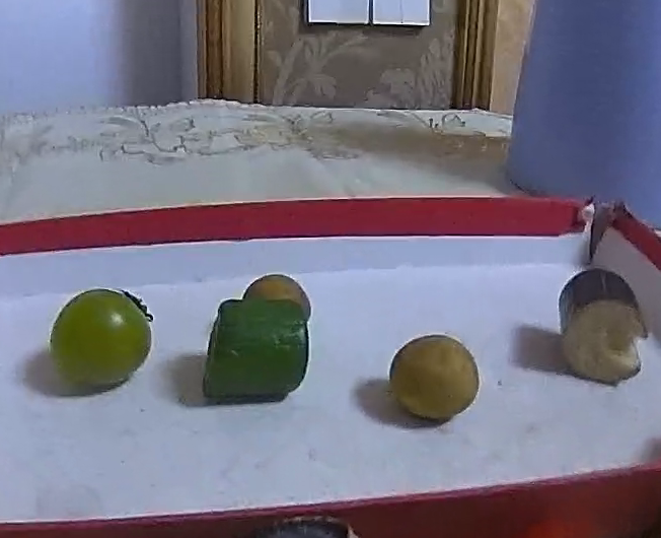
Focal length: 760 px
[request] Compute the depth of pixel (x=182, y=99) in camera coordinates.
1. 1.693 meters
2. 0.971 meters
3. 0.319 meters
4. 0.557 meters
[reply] 2
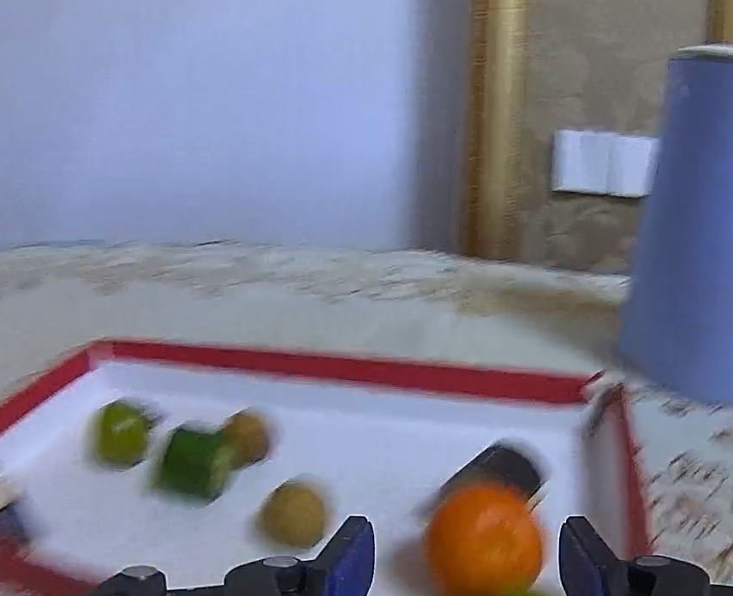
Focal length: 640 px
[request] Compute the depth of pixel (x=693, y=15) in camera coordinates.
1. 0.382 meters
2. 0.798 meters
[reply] 2
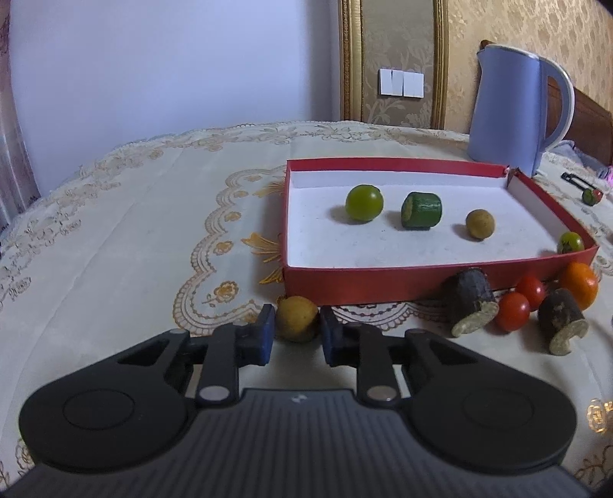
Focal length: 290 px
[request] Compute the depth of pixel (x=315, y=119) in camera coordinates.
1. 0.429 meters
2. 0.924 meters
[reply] 2
